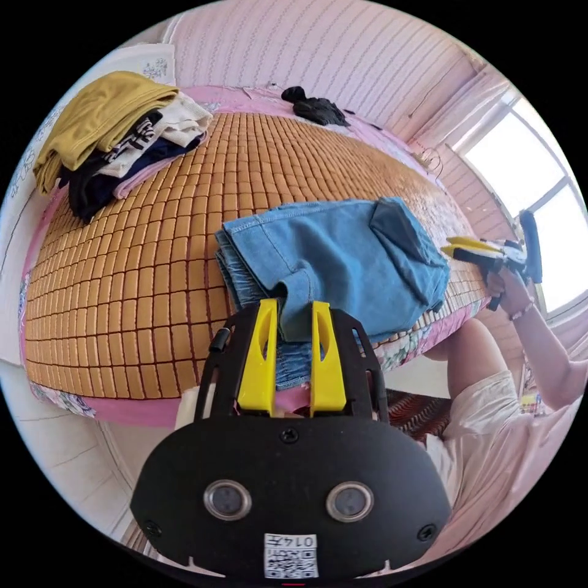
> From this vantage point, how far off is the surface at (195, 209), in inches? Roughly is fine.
8
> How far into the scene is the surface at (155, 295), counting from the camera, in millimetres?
168
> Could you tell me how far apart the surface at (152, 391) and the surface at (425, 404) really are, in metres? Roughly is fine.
0.59
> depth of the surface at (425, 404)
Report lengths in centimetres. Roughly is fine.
34
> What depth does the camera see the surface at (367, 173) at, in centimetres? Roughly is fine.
43
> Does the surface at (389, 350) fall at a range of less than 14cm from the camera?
Nope.
